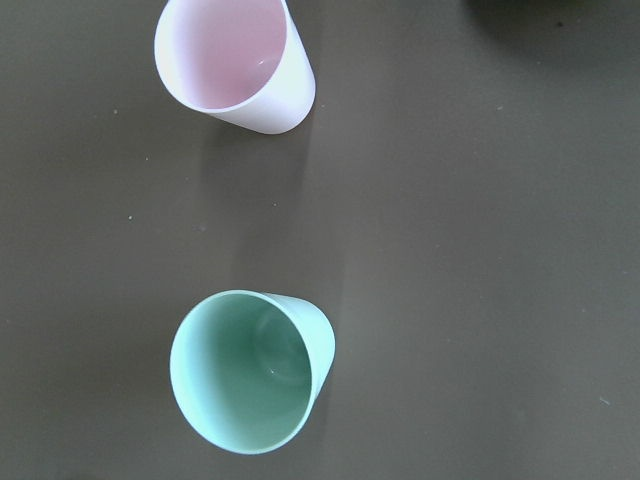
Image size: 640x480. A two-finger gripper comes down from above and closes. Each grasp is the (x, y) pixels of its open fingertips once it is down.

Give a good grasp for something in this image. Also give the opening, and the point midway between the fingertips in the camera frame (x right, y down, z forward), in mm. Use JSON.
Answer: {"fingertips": [[265, 279], [328, 408]], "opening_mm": 90, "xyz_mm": [-16, 66, 295]}

